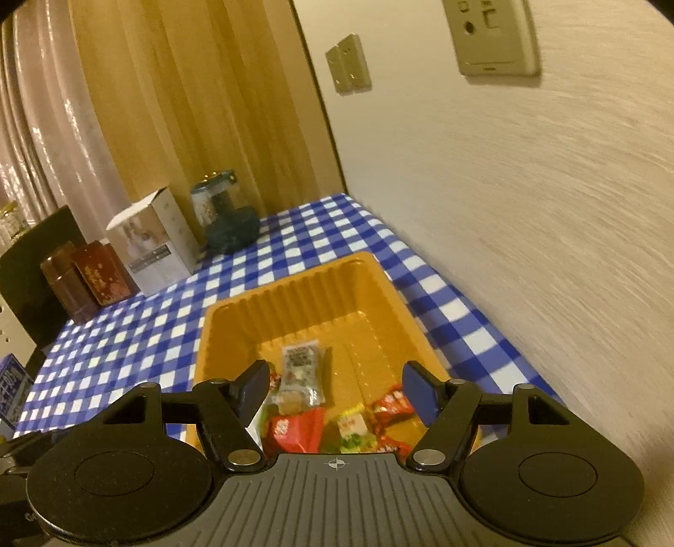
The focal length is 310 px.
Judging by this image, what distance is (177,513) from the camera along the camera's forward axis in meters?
0.038

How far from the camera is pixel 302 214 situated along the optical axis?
27.54 inches

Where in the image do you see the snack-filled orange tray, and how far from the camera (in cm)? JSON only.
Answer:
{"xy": [295, 295], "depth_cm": 37.4}

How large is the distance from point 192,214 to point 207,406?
2.314 ft

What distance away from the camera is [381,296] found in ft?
1.025

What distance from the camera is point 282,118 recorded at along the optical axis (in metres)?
0.625

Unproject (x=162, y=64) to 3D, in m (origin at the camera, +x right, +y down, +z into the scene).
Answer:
(-0.377, -0.495, 0.477)

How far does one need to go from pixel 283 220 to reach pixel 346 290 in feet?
1.271

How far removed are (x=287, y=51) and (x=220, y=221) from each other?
0.412 meters

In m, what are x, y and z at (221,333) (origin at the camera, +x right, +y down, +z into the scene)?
(-0.132, 0.050, 0.349)

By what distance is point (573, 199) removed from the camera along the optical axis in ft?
0.496

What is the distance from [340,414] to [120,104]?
0.753m

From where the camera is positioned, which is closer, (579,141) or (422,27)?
(579,141)

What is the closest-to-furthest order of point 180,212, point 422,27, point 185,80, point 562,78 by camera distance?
point 562,78 < point 422,27 < point 185,80 < point 180,212

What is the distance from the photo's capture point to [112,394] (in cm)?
38.2

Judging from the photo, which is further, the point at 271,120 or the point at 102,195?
the point at 102,195

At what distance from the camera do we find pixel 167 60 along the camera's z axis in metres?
0.477

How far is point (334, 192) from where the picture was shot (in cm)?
75.2
